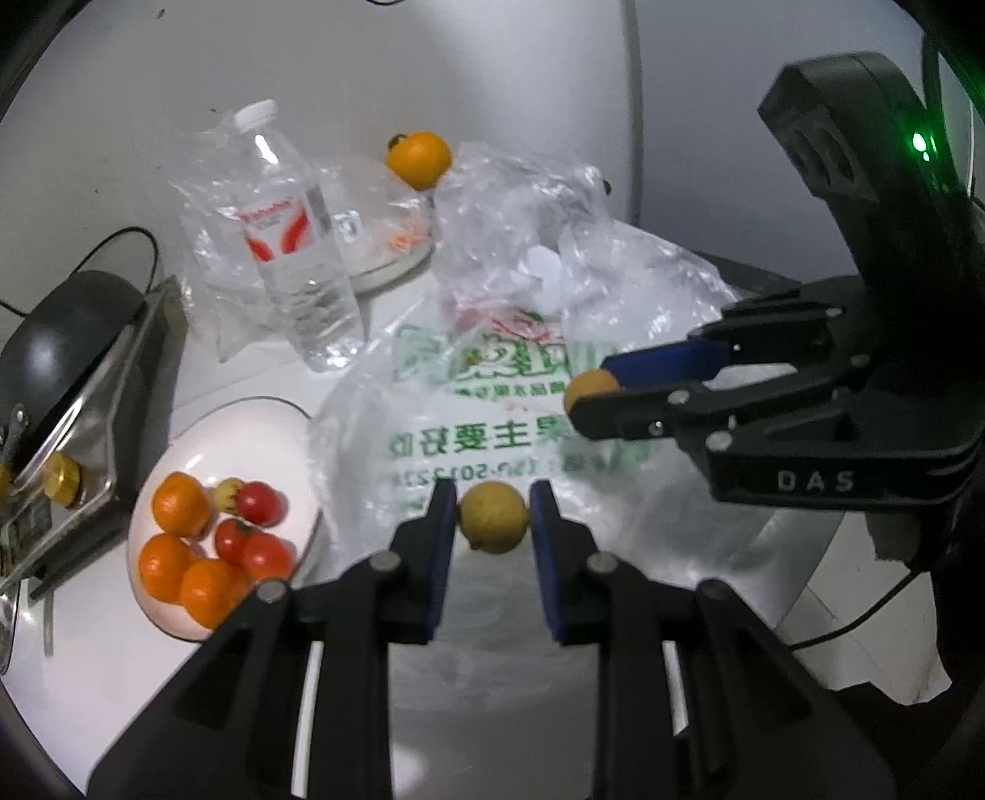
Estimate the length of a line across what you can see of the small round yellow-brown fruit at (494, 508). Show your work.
Actual size ≈ 2.5 cm
Opposite edges: (494, 480), (494, 554)
Size in the image = 554 − 480 = 74 px
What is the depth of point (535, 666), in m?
0.134
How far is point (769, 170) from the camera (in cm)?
36.6
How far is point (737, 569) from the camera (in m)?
0.152
